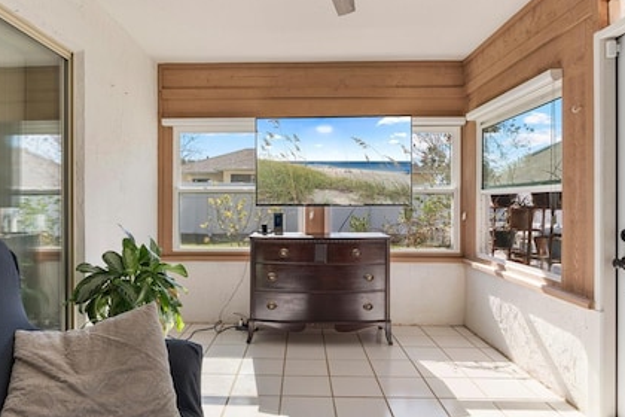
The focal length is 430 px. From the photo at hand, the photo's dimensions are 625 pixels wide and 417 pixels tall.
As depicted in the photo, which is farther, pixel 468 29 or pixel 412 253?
pixel 412 253

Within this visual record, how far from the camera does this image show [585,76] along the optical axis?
244 centimetres

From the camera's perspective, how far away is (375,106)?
4007 millimetres

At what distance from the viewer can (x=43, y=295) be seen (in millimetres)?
2300

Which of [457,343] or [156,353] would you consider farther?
[457,343]

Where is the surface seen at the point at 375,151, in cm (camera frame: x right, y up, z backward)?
(56, 52, -389)

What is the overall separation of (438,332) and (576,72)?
233cm

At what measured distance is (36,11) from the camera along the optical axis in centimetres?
212

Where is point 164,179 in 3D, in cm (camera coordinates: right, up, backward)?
(-143, 28, -405)

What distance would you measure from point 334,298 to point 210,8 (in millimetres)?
2331

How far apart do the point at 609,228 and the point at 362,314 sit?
1820 millimetres

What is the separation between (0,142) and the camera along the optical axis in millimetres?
1996

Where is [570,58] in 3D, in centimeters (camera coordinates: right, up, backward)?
(149, 87, -257)

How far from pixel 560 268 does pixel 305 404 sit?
1.79 meters

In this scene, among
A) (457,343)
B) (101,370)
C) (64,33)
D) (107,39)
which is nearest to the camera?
(101,370)

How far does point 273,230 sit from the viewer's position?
12.8 feet

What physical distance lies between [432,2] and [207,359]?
9.65ft

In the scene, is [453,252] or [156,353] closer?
[156,353]

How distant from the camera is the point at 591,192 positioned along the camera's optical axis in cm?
239

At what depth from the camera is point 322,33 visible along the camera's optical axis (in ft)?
10.9

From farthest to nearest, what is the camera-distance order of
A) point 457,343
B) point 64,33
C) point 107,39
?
point 457,343 → point 107,39 → point 64,33

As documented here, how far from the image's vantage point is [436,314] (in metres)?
4.07

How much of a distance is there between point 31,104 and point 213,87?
1926 mm
